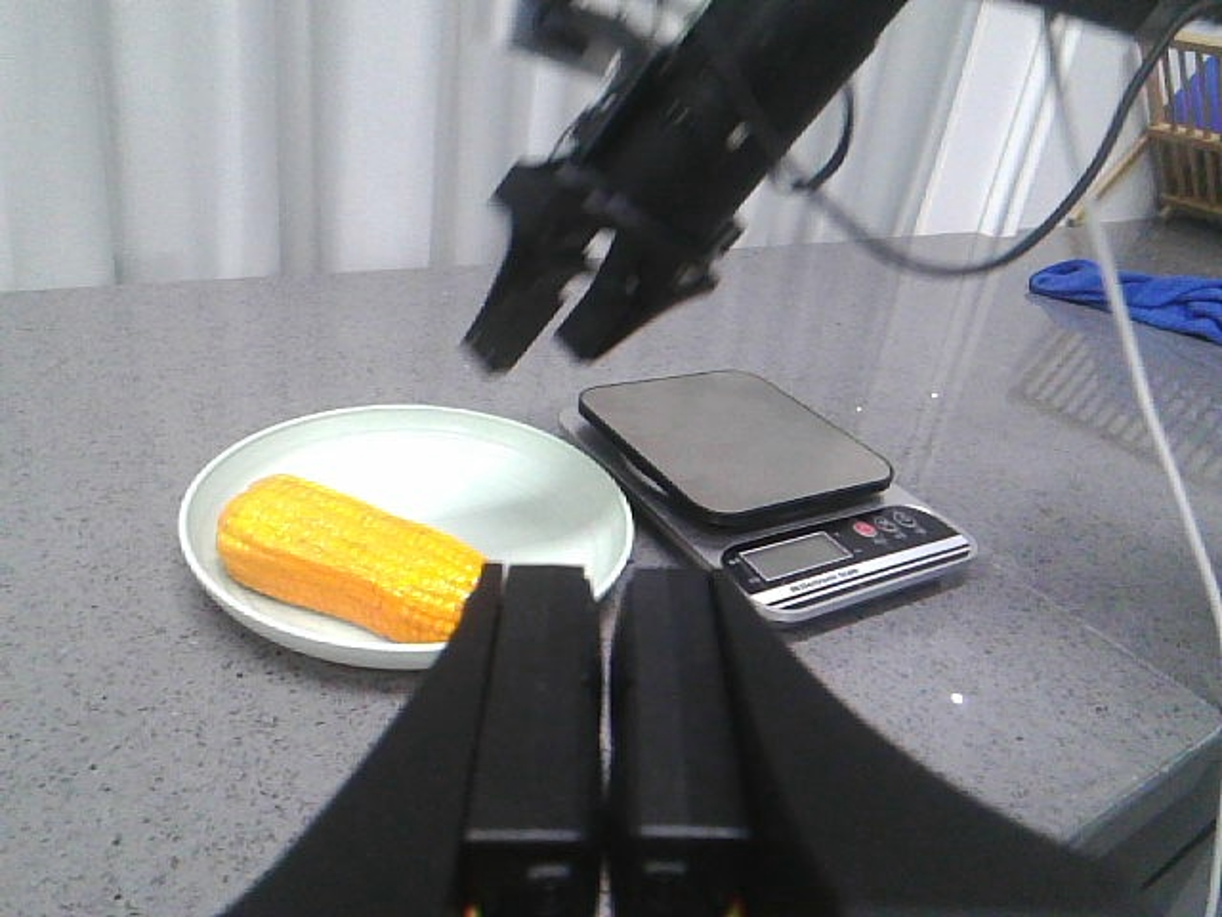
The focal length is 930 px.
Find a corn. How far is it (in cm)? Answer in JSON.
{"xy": [298, 543], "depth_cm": 37.3}
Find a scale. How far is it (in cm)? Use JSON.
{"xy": [753, 482], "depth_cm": 47.2}
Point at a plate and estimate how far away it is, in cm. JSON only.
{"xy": [489, 478], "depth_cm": 49.7}
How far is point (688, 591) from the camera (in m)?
0.11
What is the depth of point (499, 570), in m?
0.11
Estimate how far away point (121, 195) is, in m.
0.66
